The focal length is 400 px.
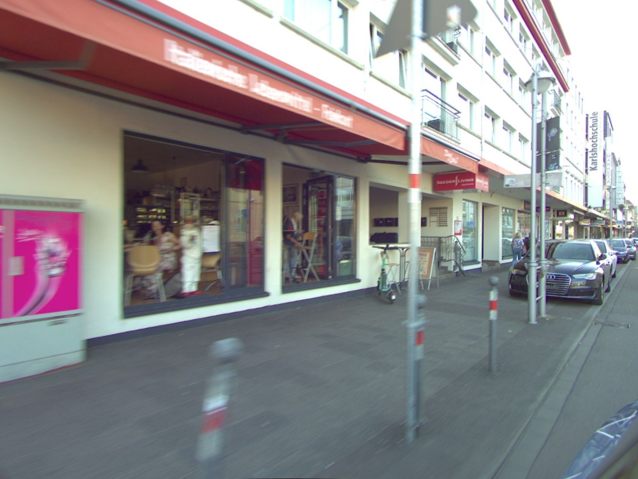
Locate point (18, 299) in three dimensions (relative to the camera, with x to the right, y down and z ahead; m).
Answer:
(-2.93, 0.57, 3.67)

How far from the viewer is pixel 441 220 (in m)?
14.4

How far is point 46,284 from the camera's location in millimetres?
3856

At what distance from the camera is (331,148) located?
334 inches

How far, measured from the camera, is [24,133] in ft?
13.5

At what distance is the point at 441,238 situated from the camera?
46.7 feet

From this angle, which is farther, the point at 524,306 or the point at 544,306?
the point at 524,306

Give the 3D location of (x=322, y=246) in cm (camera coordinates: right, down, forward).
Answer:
(7, 17, 945)

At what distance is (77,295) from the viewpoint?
4.57m

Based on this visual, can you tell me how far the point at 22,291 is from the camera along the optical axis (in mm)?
3700

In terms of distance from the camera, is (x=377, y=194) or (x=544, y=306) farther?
(x=377, y=194)

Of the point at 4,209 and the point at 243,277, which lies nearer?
the point at 4,209

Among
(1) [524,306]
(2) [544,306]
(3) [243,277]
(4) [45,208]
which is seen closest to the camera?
(4) [45,208]

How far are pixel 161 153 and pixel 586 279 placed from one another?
11.3 meters

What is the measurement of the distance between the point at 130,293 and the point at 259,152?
318 cm

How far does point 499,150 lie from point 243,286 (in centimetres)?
1541

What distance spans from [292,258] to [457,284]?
5693 mm

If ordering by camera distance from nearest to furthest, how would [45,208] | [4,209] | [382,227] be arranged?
[4,209]
[45,208]
[382,227]

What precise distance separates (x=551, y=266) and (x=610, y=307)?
2345 mm

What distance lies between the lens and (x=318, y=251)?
10.1 m

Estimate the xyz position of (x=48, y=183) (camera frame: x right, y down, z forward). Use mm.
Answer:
(-3091, -609, 4303)

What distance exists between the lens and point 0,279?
3.56 metres

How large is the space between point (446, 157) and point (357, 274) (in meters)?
3.76
